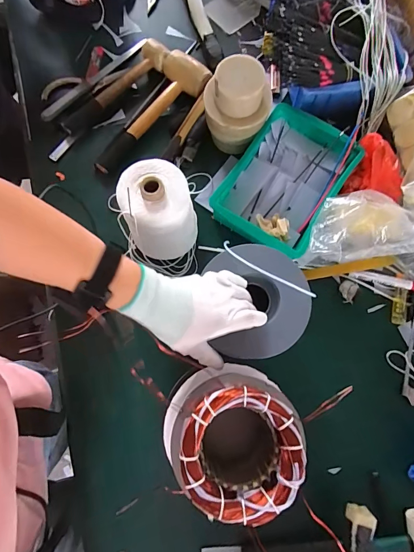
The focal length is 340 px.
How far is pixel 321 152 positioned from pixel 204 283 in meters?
0.357

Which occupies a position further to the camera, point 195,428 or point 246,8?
point 246,8

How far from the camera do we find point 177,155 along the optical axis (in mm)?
661

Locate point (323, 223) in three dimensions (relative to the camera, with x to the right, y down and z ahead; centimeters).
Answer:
(18.2, -8.3, 53.7)

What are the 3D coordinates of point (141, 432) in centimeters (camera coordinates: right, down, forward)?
(-10.4, 25.0, 54.9)

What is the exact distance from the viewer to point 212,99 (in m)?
0.577

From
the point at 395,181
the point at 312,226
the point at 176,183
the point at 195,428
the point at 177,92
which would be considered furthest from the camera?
the point at 177,92

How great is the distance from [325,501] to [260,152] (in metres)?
0.577

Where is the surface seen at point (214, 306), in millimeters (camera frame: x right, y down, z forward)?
(8, 37, 412)

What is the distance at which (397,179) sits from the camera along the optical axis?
59.9 centimetres

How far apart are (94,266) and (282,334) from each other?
0.836 feet

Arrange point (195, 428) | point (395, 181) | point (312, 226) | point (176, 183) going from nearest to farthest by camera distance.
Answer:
1. point (195, 428)
2. point (176, 183)
3. point (312, 226)
4. point (395, 181)

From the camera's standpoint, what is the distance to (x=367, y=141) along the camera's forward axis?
0.590 metres

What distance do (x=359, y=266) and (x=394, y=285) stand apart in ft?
0.209

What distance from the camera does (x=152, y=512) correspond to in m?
0.555

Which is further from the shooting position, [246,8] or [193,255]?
[246,8]

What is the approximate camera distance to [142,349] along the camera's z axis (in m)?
0.595

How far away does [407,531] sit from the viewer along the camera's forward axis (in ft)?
1.640

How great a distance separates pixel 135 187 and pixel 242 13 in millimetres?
525

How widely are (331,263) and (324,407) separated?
0.314 m

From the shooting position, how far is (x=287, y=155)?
626 mm

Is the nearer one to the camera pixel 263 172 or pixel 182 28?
pixel 263 172

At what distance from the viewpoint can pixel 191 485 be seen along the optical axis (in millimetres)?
357
